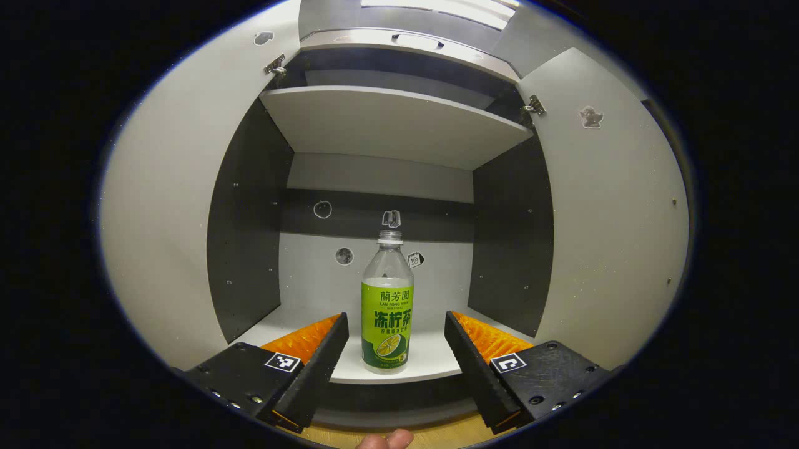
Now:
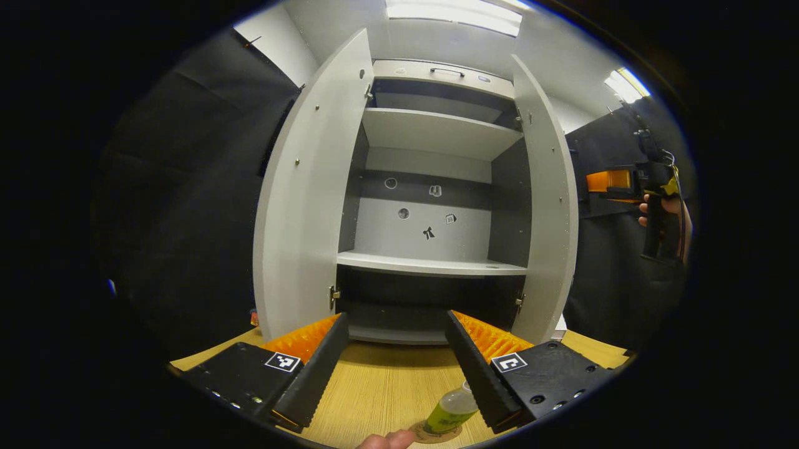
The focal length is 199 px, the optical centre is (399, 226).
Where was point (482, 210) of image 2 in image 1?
[459, 243]
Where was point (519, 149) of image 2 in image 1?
[527, 155]
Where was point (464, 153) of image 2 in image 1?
[435, 159]
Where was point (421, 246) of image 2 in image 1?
hidden
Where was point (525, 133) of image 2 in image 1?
[537, 128]
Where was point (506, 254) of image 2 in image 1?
[499, 312]
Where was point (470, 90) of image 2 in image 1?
[452, 62]
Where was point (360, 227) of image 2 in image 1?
[284, 277]
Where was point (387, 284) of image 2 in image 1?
hidden
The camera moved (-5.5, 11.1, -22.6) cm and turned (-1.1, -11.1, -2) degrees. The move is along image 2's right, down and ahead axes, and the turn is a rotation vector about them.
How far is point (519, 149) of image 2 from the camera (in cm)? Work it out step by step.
Match in image 1: (527, 155)
Lens distortion: too large to triangulate
Depth by eye: about 46.1 cm
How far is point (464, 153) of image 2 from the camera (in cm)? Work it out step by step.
Match in image 1: (435, 159)
Lens distortion: too large to triangulate
Depth by eye: about 63.6 cm
